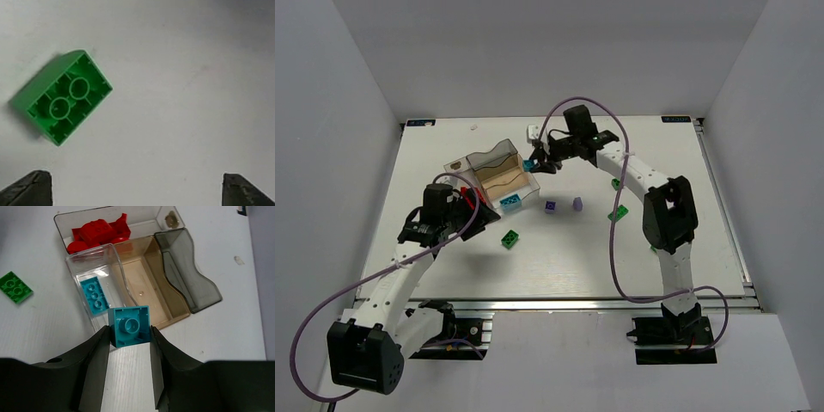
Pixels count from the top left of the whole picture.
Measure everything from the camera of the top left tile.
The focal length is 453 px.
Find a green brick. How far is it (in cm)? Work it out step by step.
Pixel: (61, 97)
Opposite edges: (39, 71), (86, 116)
Apparent size = √((86 - 39)² + (116 - 71)²) = 65 px
True size ≈ 3.7 cm
Depth = focal length · true size / apparent size = 453 · 3.7 / 65 = 25.8 cm
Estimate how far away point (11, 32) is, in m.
0.246
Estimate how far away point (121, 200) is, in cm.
33.2
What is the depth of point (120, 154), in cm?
31.9
